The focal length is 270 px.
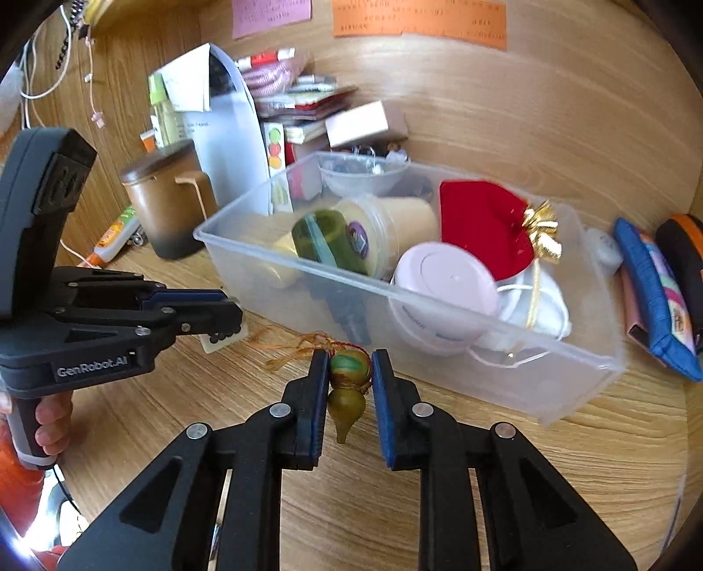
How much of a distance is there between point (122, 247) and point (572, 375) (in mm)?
491

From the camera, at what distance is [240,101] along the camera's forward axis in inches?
8.35

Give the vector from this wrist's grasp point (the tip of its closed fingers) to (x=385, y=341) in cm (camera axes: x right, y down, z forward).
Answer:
(1.9, -0.9, 1.6)

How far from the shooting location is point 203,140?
28.2 centimetres

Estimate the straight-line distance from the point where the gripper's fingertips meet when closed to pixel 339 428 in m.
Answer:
0.03

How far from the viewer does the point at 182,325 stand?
122 millimetres

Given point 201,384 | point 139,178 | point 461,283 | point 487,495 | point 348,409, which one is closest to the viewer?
point 487,495

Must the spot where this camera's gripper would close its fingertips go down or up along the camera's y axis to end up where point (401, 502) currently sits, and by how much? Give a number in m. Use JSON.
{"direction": "down", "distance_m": 0.074}

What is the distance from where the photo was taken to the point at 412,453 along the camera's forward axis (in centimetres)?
6.2

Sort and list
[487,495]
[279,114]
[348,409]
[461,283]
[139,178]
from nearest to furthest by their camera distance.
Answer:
[487,495]
[348,409]
[461,283]
[139,178]
[279,114]

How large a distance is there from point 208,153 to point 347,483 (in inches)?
15.14

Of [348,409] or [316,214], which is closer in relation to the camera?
[348,409]

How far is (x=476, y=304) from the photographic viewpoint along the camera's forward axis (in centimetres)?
12.7

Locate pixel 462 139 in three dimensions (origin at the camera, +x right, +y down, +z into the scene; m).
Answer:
(0.138, -0.183, 0.266)

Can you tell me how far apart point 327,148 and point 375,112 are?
0.260 ft

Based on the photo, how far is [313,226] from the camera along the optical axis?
18.3 centimetres

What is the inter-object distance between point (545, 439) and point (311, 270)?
0.18m

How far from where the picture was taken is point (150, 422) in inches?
5.38

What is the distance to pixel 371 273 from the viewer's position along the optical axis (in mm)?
191

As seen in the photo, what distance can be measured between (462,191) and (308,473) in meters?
0.21

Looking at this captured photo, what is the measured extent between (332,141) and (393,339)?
0.23m

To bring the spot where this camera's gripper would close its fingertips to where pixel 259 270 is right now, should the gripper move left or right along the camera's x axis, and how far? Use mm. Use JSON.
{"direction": "left", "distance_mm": 52}

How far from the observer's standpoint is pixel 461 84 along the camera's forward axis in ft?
0.72

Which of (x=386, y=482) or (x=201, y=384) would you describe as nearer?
(x=386, y=482)

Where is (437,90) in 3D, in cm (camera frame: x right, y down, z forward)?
(10.5, -23.5, 23.8)

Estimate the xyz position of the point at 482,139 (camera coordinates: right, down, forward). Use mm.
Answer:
(160, -181, 254)
